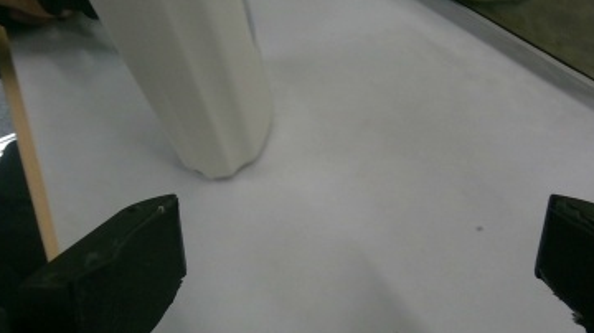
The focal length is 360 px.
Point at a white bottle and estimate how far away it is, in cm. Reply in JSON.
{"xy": [179, 28], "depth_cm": 12.6}
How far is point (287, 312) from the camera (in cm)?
15.4
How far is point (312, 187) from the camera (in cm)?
19.0
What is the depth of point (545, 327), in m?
0.146
